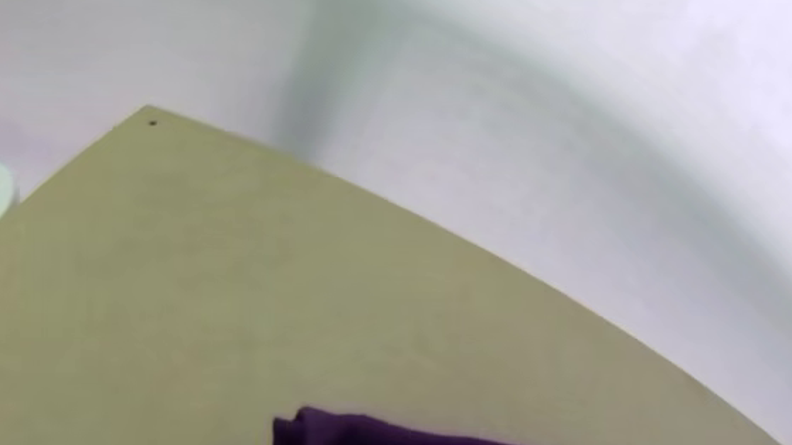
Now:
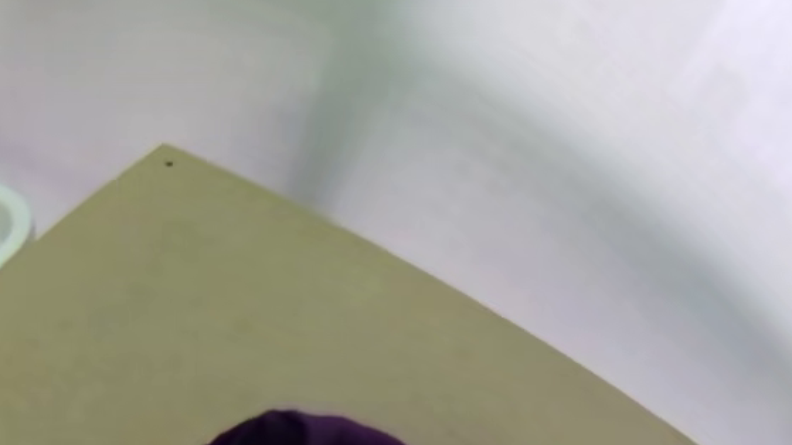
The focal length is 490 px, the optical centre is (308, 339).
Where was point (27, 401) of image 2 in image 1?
[11, 367]
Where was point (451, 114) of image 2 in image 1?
[441, 59]
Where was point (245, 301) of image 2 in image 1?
[236, 253]
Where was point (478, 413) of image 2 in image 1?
[485, 360]
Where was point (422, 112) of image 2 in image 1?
[412, 59]
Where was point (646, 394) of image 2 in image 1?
[655, 345]
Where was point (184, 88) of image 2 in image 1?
[167, 50]
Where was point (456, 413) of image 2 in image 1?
[463, 361]
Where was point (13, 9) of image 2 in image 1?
out of view
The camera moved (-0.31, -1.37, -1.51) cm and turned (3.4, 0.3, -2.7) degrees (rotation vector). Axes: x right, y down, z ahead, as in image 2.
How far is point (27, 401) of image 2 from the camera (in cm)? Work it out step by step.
Match in image 1: (11, 367)
Lens distortion: too large to triangulate
Depth by eye ≈ 23.5 cm
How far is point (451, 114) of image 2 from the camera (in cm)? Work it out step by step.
Match in image 1: (441, 59)
Lens distortion: too large to triangulate
Depth by eye ≈ 39.4 cm
